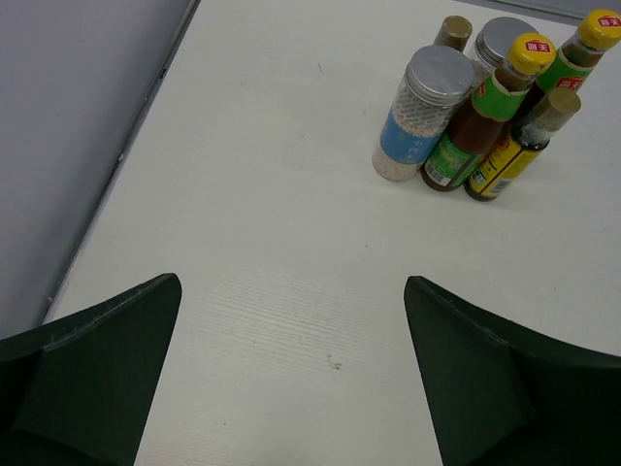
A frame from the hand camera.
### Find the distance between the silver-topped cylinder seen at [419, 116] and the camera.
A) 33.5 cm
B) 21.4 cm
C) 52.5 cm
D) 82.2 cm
A)

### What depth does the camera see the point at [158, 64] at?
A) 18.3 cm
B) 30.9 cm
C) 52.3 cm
C)

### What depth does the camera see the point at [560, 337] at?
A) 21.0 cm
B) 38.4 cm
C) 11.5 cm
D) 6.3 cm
B)

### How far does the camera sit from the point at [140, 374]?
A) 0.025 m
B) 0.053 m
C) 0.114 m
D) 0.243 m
C)

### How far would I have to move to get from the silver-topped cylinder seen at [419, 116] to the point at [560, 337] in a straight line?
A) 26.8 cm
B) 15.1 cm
A)

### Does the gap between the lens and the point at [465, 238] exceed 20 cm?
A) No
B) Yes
B)

